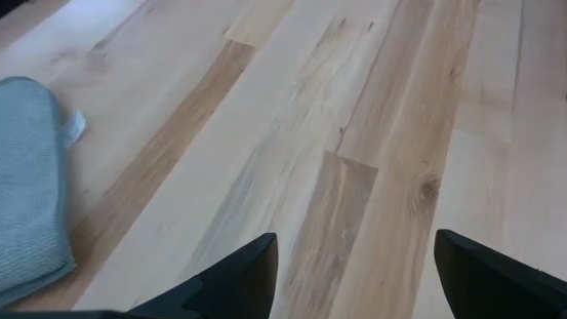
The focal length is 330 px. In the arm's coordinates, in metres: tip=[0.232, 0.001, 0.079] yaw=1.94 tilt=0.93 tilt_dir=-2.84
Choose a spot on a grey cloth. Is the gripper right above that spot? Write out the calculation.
Grey cloth: pixel (32, 256)
Going straight down, the gripper lands at: (329, 310)
Gap right in the image ≈ -0.157 m
Gap up in the image ≈ 0.020 m
Image right, in the arm's axes = (cos(yaw), sin(yaw)) = (cos(1.94), sin(1.94)) = (-0.361, 0.933)
Image up, in the arm's axes = (-sin(yaw), cos(yaw)) = (-0.933, -0.361)
Move = gap right × image right + gap up × image up = -0.157 × (-0.361, 0.933) + 0.020 × (-0.933, -0.361) = (0.038, -0.154) m
Target = tip + move = (0.232, 0.001) + (0.038, -0.154) = (0.270, -0.153) m
Length of the move = √(0.038² + (-0.154)²) = 0.159 m
Lined up (within 0.02 m)? 0.159 ≥ 0.02, so no
